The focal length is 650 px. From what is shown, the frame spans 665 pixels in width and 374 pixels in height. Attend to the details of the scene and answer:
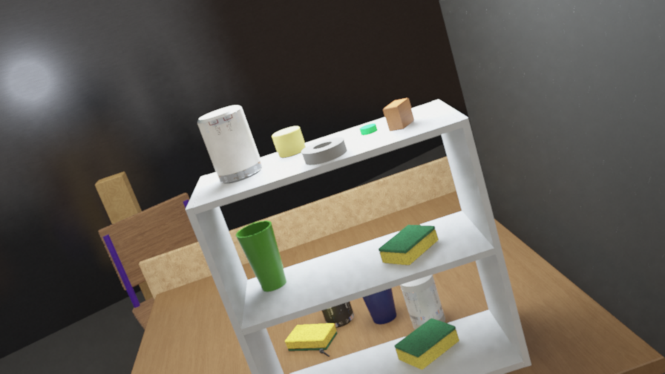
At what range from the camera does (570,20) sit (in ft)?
3.70

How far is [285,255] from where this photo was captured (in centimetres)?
189.9

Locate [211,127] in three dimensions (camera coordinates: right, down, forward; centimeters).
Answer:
(-18.7, -9.2, 100.3)

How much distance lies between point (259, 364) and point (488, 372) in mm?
383

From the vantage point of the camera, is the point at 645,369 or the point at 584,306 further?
the point at 584,306

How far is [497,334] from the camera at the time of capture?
46.38 inches

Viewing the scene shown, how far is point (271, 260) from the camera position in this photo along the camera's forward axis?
1111mm

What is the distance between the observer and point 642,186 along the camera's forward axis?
107.7cm

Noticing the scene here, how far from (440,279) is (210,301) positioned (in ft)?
2.13

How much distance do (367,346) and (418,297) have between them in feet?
0.49

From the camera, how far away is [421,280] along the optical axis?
1.25 meters

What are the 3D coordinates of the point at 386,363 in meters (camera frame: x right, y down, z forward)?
(0.100, 0.327, 1.199)

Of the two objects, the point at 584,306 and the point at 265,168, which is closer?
the point at 265,168

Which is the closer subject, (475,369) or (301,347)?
(475,369)

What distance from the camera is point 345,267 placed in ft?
3.70

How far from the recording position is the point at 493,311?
1212 mm

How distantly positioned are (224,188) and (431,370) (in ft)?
1.59
